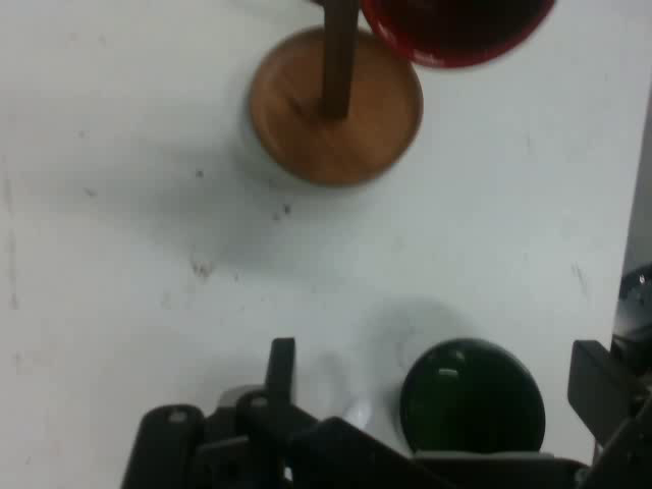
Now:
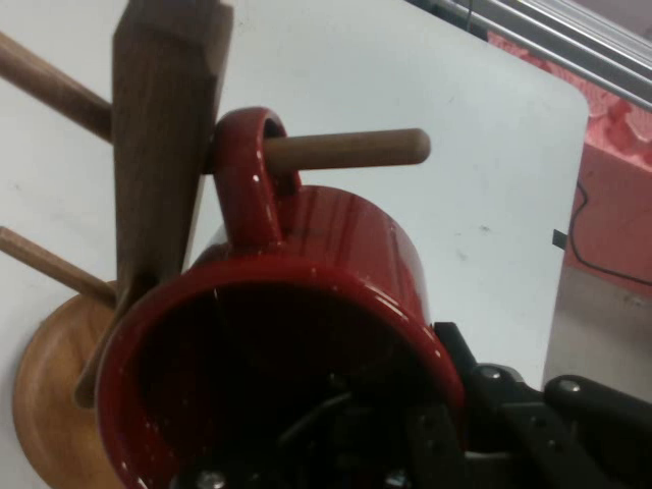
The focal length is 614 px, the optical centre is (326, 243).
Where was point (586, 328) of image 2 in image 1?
out of view
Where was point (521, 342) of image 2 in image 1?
[633, 37]
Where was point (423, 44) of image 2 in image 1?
out of view
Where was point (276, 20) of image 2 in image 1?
out of view
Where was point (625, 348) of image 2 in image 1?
out of view
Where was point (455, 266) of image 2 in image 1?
out of view
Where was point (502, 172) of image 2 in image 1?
out of view
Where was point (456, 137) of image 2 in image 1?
out of view
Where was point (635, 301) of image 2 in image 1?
out of view
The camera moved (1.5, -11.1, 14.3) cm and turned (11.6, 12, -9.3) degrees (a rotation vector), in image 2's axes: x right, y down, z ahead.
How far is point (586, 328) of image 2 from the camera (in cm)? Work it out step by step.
In image 1: out of view, so can't triangulate
Estimated depth ≈ 134.4 cm
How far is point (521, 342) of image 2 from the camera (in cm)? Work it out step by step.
In image 1: (633, 37)
Lens distortion: small
Corrected for the turn = (633, 37) rotated by (-11.6, -12, 9.3) degrees = (494, 214)
Parallax in y = 214 - 342 = -128 px
Pixels from centre = 214 - 243 = -29 px
Depth = (focal length * move down - pixels from centre * move ahead) / parallax = (614 * (-11.1) - (-29) * 14.3) / (-128) = (-6815.4 - (-414.7)) / (-128) = -6400.7 / (-128) = 50.0 cm
